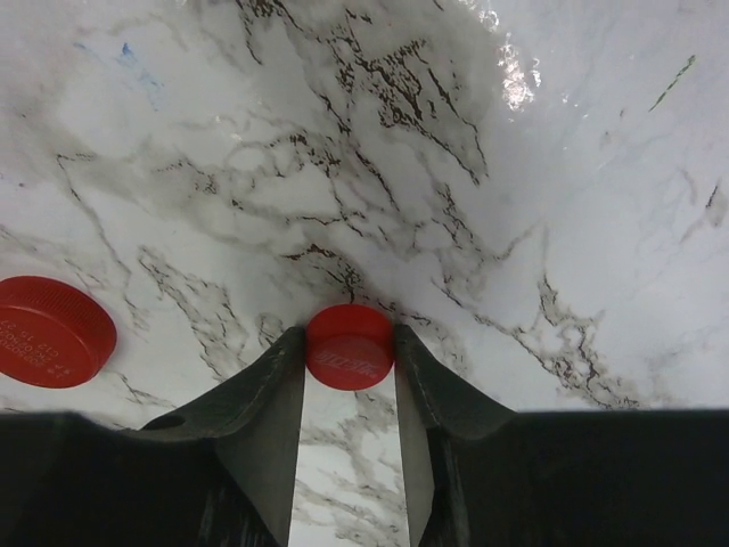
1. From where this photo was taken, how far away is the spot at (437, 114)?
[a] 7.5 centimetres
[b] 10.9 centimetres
b
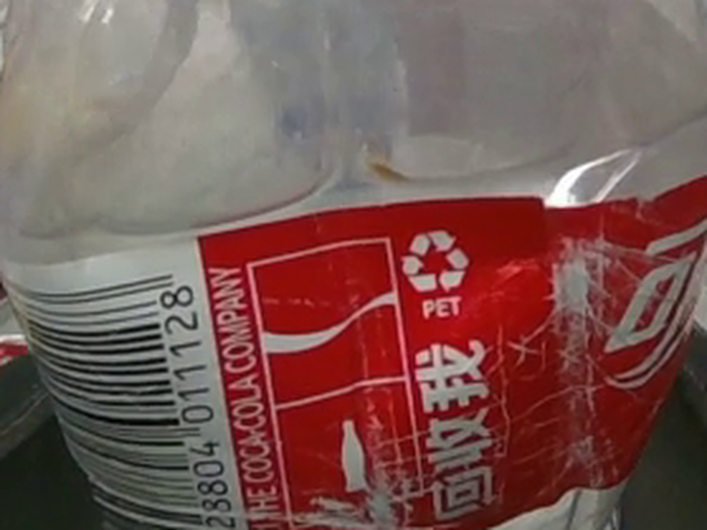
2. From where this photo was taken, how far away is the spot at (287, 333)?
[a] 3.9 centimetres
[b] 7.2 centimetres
b
